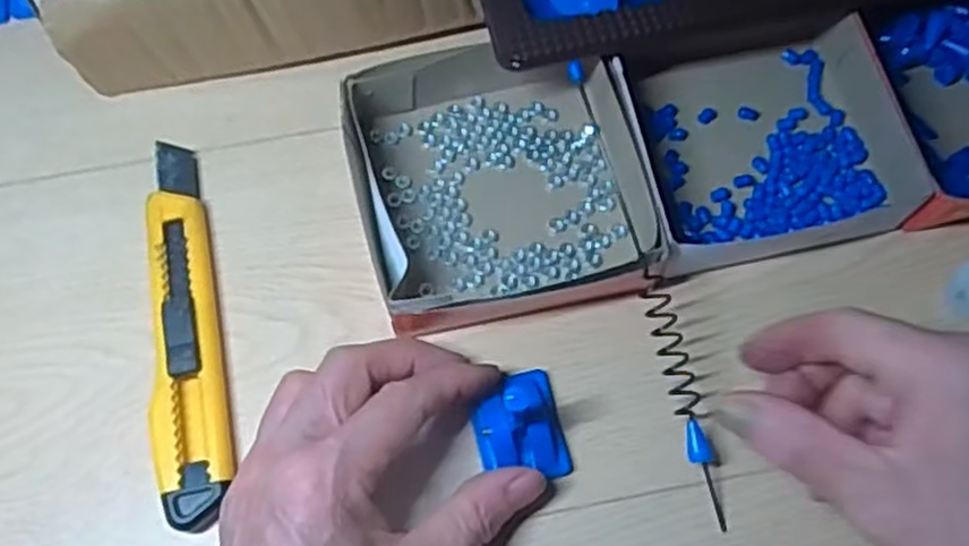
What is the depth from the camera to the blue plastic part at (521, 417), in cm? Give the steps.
Edge pixels: (525, 370), (552, 479)
Actual size across the view ≈ 4.6 cm
Apparent size = √((552 - 525)² + (479 - 370)²) = 112 px
Focal length ≈ 830 px
Distance from the camera = focal length × actual size / apparent size = 830 × 4.6 / 112 = 34.1 cm
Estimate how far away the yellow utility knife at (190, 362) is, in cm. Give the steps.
Edge pixels: (160, 142), (200, 532)
Actual size across the view ≈ 16.9 cm
Apparent size = √((200 - 160)² + (532 - 142)²) = 392 px
Distance from the camera = focal length × actual size / apparent size = 830 × 16.9 / 392 = 35.8 cm
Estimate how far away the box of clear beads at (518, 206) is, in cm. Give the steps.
Edge pixels: (357, 208), (638, 150)
Actual size across the view ≈ 12.7 cm
Apparent size = √((638 - 357)² + (208 - 150)²) = 287 px
Distance from the camera = focal length × actual size / apparent size = 830 × 12.7 / 287 = 36.7 cm
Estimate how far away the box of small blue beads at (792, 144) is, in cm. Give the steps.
Edge pixels: (644, 164), (901, 108)
Actual size across the view ≈ 12.0 cm
Apparent size = √((901 - 644)² + (164 - 108)²) = 263 px
Distance from the camera = focal length × actual size / apparent size = 830 × 12.0 / 263 = 37.9 cm
